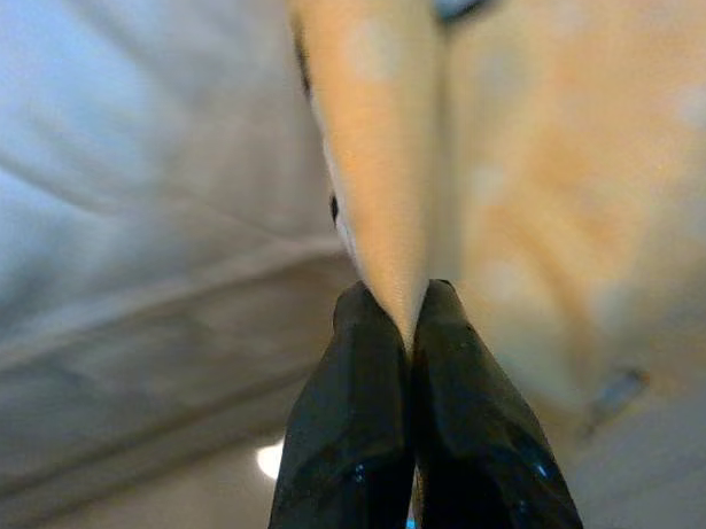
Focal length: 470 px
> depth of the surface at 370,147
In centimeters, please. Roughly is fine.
Looking through the camera, the surface at 370,147 is about 8 cm away.
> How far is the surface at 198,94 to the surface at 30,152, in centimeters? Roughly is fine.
Taking depth into account, the surface at 198,94 and the surface at 30,152 are 7 cm apart.
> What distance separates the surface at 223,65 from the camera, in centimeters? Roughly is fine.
Looking through the camera, the surface at 223,65 is about 17 cm away.
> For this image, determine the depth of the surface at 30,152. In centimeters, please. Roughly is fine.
The estimated depth of the surface at 30,152 from the camera is 18 cm.
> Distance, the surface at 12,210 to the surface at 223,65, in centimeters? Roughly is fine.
As the crow flies, the surface at 12,210 to the surface at 223,65 is 10 cm.
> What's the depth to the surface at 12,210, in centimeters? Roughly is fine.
The distance from the camera to the surface at 12,210 comes out to 18 cm.
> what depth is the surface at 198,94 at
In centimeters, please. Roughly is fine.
By my estimate, the surface at 198,94 is 17 cm from the camera.
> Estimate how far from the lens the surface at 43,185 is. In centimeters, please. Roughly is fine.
From the viewpoint of this photo, the surface at 43,185 is 18 cm away.
